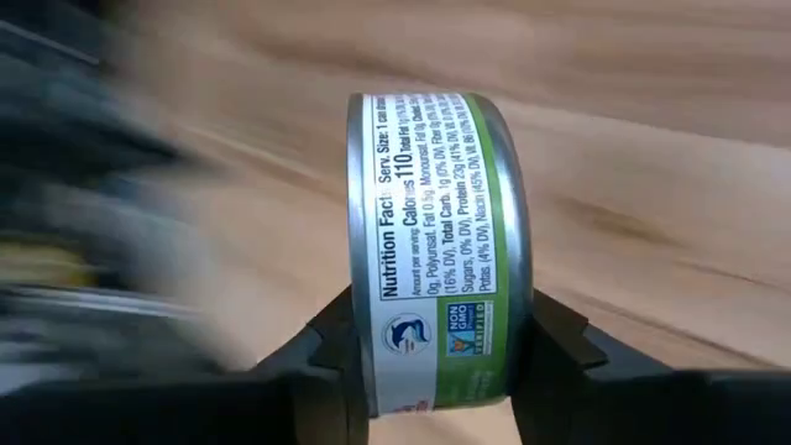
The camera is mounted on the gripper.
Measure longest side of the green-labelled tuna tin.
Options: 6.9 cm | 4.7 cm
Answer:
6.9 cm
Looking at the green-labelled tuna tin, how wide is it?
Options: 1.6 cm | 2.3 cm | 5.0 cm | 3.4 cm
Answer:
3.4 cm
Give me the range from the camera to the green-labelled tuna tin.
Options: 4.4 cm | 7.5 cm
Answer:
7.5 cm
